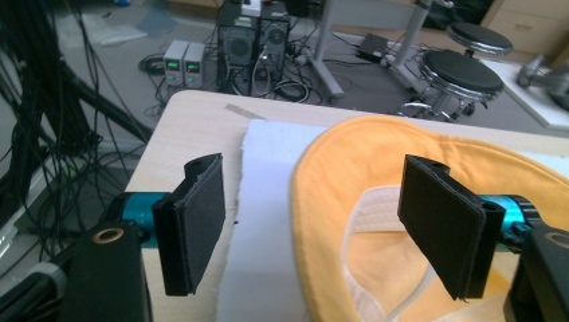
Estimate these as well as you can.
Q: So how far away from us is the spot at pixel <405, 69> in this picture? I need it in meters. No need to be exact.
A: 2.0
Q: Using depth, how far is the spot at <376, 167> from the white mat at <269, 201>? I need it in meters. No need to be exact.
A: 0.1
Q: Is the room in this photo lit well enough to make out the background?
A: Yes, it's well lit
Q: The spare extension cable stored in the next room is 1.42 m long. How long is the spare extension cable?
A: 1.42 m
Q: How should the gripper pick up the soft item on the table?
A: Pinch a fold or edge of the fabric gently and lift slowly so it doesn't snag or slip.
Q: I need to know if the spot at <376, 167> is closer than 0.3 m to the camera.
A: yep
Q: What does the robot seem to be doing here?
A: It seems to be getting ready to grasp or handle a fabric item on the table.
